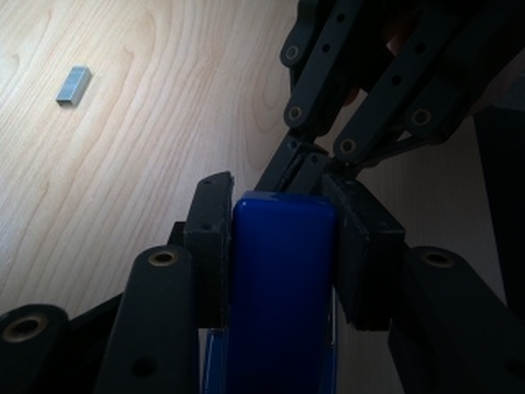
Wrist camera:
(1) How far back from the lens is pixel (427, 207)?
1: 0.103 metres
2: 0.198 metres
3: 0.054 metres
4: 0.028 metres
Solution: 2
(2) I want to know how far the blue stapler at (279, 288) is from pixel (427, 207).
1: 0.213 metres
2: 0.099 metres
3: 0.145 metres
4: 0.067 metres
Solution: 3
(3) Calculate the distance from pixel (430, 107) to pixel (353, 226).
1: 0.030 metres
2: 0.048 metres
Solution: 2
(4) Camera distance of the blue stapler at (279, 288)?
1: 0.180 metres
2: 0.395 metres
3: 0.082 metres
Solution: 3
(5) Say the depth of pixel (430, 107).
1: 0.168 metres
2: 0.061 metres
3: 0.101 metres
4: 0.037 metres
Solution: 3
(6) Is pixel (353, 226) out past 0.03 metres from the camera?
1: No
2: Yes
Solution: 2
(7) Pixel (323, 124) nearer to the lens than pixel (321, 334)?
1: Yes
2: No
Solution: 2
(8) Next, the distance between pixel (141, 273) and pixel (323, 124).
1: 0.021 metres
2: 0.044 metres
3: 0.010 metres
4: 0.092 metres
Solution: 4
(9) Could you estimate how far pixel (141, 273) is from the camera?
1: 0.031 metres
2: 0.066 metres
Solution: 2
